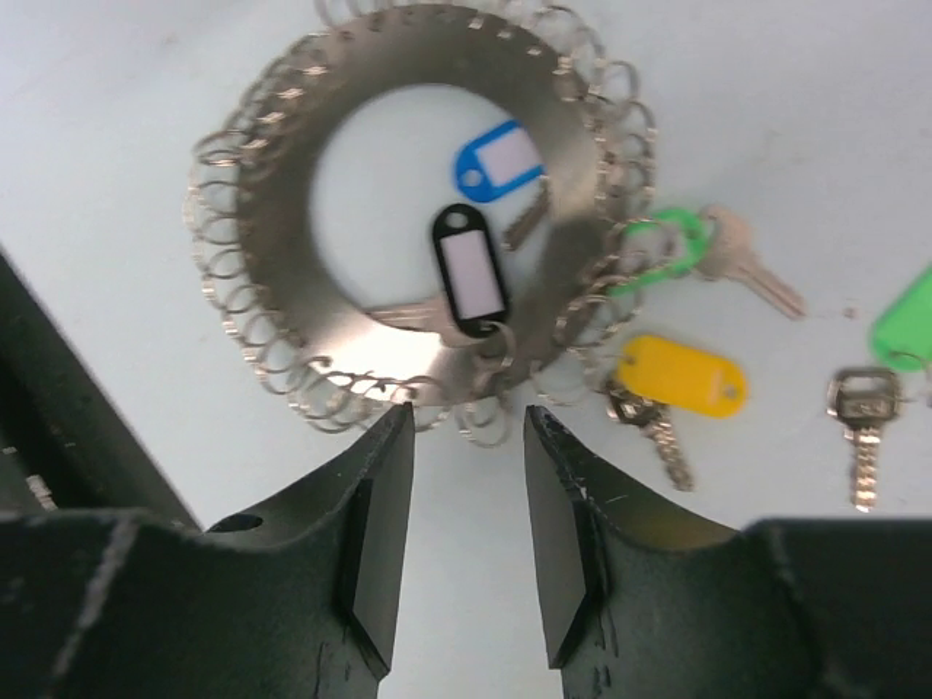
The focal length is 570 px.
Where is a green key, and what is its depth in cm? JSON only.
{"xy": [900, 335], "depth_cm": 20.4}
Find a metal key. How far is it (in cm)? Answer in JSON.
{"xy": [730, 258], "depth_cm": 20.6}
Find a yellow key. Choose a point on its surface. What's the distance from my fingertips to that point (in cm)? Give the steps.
Where the fingertips would meet: at (468, 417), depth: about 14.9 cm
Yellow key: at (667, 372), depth: about 20.4 cm
Ahead = object depth - fingertip depth = 20.4 - 14.9 = 5.5 cm
Right of the fingertips: about 7.1 cm
Down from the fingertips: about -1.0 cm
Distance = sqrt(ahead^2 + right^2 + down^2) = sqrt(5.5^2 + 7.1^2 + (-1.0)^2) = 9.0 cm
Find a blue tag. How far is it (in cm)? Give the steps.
Position in the image: (497, 163)
Opposite edges: (456, 184), (533, 144)
Span in pixels = sqrt((533 - 456)^2 + (184 - 144)^2) = 87 px
Physical span: about 3.1 cm
Distance = focal length * physical span / span in pixels = 570 * 3.1 / 87 = 20.3 cm
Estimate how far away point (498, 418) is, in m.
0.21
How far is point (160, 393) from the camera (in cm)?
21.4
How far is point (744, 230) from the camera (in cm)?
20.5
